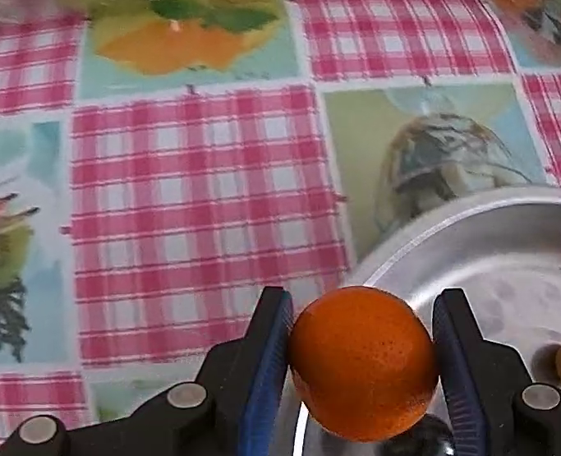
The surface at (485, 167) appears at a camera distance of 24.7 centimeters.
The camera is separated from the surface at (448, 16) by 27.5 centimeters.
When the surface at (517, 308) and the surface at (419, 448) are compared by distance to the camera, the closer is the surface at (419, 448).
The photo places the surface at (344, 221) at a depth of 23.3 centimeters.
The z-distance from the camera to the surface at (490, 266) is 22.5 centimeters.
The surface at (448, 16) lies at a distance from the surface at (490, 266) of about 15.6 centimeters.
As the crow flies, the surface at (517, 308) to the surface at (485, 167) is 7.6 centimeters.
